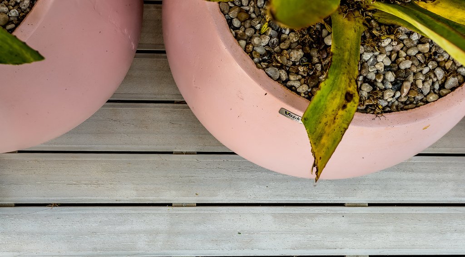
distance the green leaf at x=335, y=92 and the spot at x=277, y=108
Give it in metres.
about 0.21 meters
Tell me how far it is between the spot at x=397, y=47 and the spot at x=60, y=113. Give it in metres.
about 0.97 meters
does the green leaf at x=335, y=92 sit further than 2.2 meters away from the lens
no
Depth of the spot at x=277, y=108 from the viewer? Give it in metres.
about 1.55 meters
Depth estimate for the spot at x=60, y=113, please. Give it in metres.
about 1.67 meters
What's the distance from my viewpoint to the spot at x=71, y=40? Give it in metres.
about 1.55 meters
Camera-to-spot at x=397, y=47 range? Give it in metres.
about 1.65 meters
